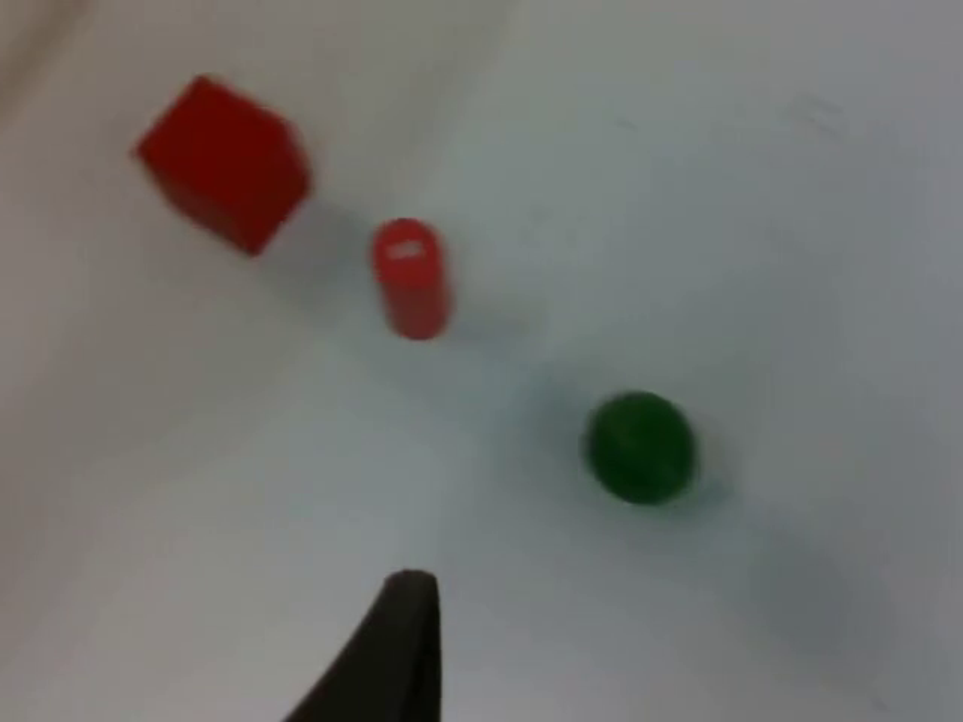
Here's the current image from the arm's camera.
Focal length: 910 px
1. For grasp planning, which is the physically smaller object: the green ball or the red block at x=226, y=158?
the green ball
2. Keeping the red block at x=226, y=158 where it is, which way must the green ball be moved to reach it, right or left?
left
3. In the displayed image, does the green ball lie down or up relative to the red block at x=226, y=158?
down
